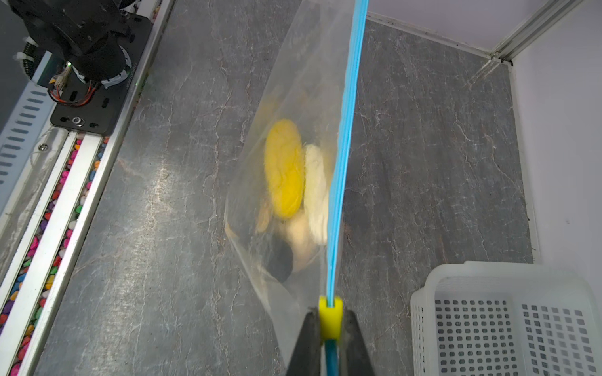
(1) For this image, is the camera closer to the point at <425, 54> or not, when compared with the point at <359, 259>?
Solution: no
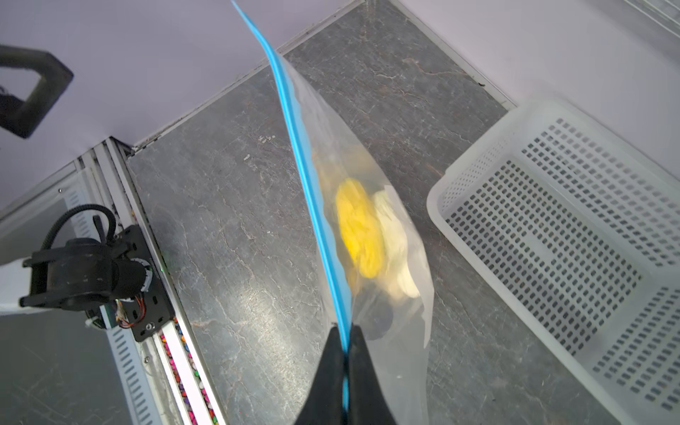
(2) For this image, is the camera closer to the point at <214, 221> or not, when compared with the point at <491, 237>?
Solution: no
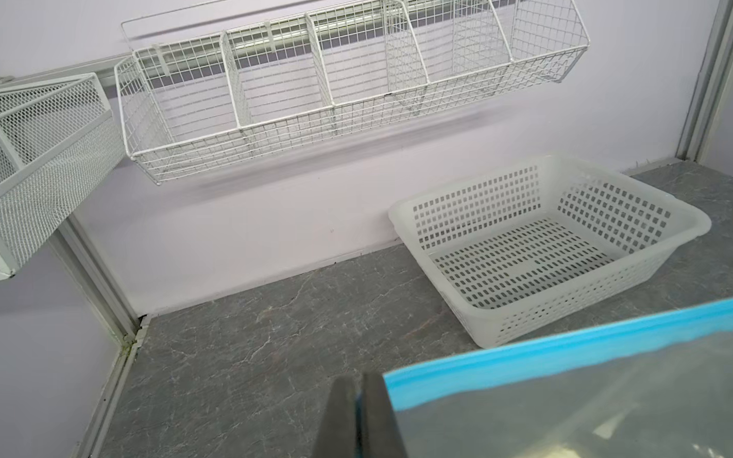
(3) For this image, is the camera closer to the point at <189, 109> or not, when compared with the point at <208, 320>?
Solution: yes
